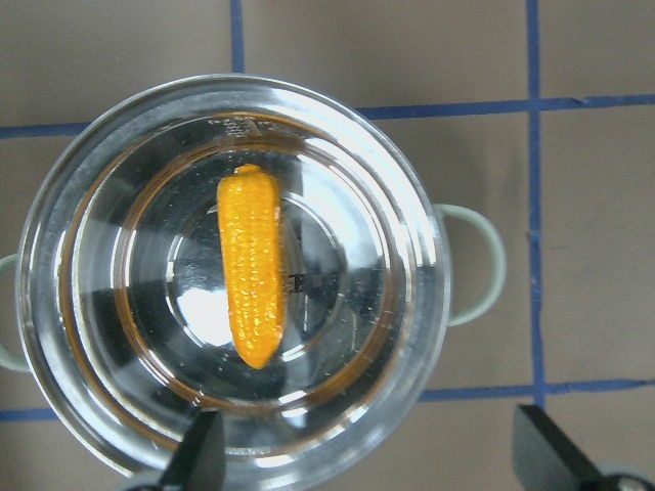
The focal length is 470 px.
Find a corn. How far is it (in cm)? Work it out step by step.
Pixel: (249, 193)
Opposite edges: (247, 164), (255, 367)
Span in pixels = √((255 − 247)² + (367 − 164)²) = 203 px
Actual span ≈ 13.3 cm
Depth = focal length × actual span / span in pixels = 470 × 13.3 / 203 = 30.8 cm
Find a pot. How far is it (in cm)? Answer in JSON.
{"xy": [121, 297], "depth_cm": 32.2}
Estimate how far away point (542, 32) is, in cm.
38.3
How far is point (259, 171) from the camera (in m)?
0.312
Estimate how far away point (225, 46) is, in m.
0.383
